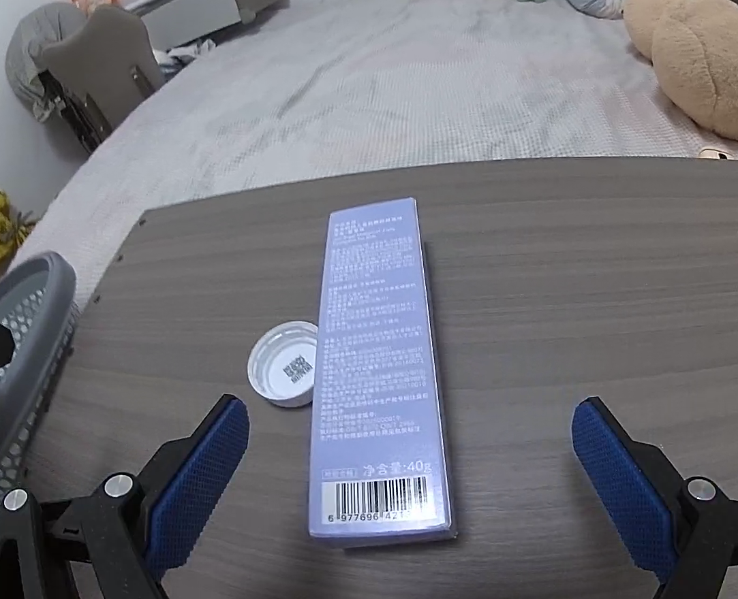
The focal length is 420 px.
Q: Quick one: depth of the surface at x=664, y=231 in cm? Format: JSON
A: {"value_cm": 18.2}
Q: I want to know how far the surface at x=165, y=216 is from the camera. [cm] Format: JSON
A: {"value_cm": 31.9}
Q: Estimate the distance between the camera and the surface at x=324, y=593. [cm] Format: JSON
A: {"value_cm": 12.5}
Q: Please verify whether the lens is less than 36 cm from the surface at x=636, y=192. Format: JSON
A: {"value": true}
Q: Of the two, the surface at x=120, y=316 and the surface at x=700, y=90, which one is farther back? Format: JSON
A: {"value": "surface at x=700, y=90"}
